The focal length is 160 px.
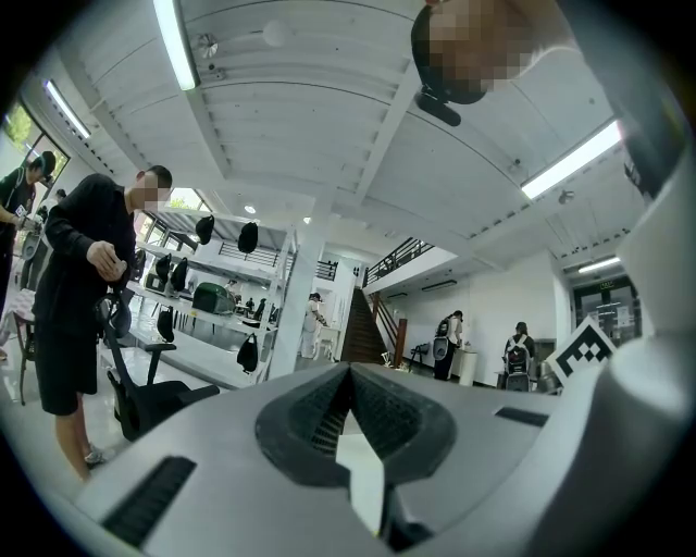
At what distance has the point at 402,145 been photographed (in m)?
1.27

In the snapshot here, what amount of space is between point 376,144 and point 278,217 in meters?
5.12

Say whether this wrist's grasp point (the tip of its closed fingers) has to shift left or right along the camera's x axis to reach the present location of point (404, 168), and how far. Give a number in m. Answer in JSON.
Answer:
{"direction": "right", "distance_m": 0.621}

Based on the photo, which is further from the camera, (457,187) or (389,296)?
(389,296)

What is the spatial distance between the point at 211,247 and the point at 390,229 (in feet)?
22.65

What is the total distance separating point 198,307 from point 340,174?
6.739ft

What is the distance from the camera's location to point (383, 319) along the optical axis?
4861 millimetres

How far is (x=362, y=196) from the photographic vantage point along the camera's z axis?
1.90m

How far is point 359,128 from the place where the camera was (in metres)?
1.20

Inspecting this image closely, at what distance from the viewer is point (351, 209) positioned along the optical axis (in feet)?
6.69

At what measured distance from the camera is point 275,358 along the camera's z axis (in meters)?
1.46

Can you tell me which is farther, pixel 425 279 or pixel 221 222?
pixel 425 279

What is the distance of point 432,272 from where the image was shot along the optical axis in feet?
10.88

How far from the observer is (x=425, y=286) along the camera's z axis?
4.32 meters

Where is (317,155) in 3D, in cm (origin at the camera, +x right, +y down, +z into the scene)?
(-32.5, -142.9, 156.5)

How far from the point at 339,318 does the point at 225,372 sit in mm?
3032

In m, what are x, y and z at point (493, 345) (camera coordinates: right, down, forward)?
(2.848, 1.231, 2.436)

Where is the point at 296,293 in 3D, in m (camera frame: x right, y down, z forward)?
(-0.512, 0.117, 1.652)

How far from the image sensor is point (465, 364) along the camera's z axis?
2.58 m

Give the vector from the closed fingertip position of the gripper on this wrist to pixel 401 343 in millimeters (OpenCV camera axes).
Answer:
(1310, 1397, 3529)

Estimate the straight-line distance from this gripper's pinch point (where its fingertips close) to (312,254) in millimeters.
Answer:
1745

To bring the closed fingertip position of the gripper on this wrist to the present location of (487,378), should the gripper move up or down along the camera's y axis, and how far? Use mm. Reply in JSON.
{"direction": "down", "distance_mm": 1803}

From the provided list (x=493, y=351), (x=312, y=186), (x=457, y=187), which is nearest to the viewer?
(x=457, y=187)

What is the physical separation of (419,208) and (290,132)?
6.001 ft

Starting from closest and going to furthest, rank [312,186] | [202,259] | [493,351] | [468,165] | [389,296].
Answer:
[202,259]
[468,165]
[312,186]
[493,351]
[389,296]

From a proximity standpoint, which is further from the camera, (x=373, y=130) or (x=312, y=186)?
(x=312, y=186)

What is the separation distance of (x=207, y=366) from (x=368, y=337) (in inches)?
148.68
